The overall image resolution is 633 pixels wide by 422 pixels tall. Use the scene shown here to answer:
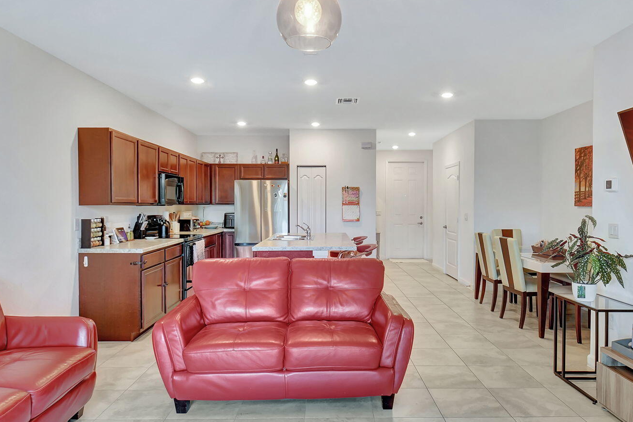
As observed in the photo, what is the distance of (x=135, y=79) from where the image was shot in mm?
4426

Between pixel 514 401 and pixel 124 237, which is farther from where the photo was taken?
pixel 124 237

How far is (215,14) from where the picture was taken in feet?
9.41

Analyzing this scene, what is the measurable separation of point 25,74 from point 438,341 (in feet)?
14.1

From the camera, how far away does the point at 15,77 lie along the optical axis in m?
3.35

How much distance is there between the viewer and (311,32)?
177 cm

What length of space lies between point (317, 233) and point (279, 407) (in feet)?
14.5

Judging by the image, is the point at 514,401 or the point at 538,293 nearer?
the point at 514,401

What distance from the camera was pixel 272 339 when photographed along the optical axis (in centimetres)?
271

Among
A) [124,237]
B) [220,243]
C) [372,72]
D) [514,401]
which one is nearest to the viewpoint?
[514,401]

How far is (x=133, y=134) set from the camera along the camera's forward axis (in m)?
5.30

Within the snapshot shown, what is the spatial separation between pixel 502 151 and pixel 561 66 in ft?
8.22

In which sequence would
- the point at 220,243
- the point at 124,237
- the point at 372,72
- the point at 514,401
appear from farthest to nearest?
1. the point at 220,243
2. the point at 124,237
3. the point at 372,72
4. the point at 514,401

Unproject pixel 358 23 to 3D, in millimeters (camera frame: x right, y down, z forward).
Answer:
(311, -1347, 2981)

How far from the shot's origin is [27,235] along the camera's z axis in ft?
11.4

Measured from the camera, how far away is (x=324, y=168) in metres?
7.13

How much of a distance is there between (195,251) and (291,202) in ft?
6.72

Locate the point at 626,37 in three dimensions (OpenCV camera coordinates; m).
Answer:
(2.27, -1.27, 2.90)

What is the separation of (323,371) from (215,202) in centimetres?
520

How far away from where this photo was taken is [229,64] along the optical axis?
3.90m

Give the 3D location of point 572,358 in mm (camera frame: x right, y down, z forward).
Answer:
(2293, 1321, 3561)

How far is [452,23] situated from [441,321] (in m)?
3.24
